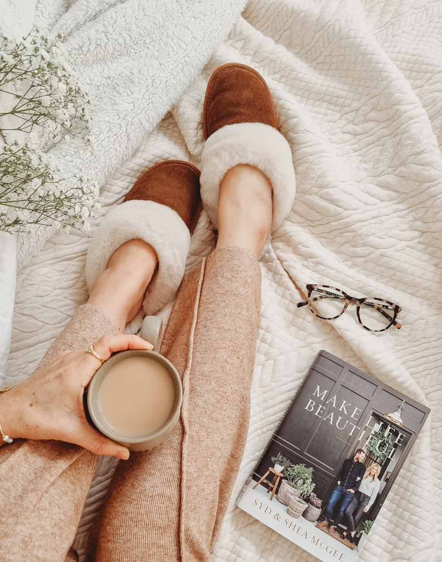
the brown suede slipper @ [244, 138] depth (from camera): 101.2 cm.
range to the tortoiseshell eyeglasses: 97.2 cm.
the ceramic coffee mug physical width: 9.5 cm.
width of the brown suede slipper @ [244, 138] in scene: 10.7 cm.
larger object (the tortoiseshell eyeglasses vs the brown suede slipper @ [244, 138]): The brown suede slipper.
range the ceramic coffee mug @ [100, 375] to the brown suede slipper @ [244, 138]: 42.4 cm.
